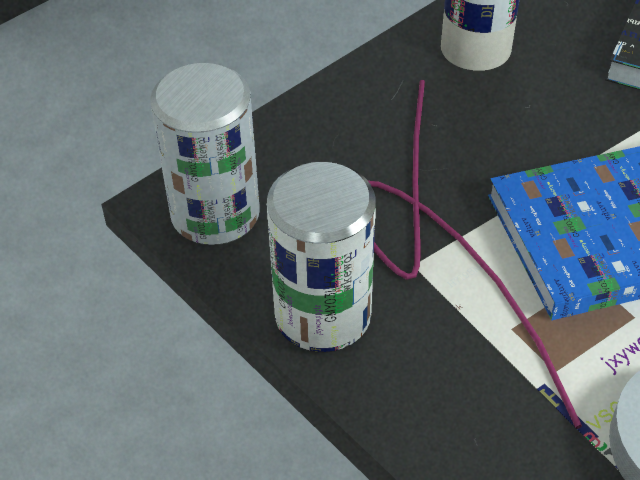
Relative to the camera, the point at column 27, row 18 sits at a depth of 2.34 m.
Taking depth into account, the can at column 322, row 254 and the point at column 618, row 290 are 0.22 m apart.
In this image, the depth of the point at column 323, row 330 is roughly 0.71 m.
